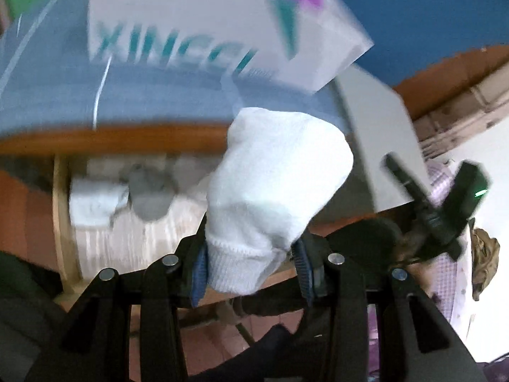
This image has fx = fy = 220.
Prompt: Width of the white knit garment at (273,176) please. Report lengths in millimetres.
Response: 46 millimetres or so.

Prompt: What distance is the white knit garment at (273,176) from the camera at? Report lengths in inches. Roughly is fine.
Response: Estimated at 3 inches.

